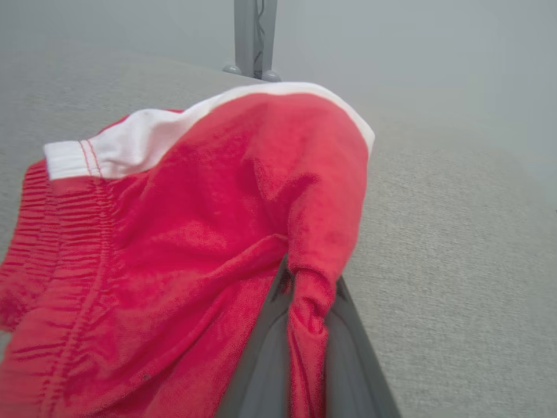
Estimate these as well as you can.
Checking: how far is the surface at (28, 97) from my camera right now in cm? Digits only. 26.0
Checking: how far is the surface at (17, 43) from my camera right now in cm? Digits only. 32.3
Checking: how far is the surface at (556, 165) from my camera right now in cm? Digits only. 58.9
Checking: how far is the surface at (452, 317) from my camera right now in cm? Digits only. 15.3
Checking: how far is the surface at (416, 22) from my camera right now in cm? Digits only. 47.9
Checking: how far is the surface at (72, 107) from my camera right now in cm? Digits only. 25.5
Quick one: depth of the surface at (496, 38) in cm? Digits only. 46.2
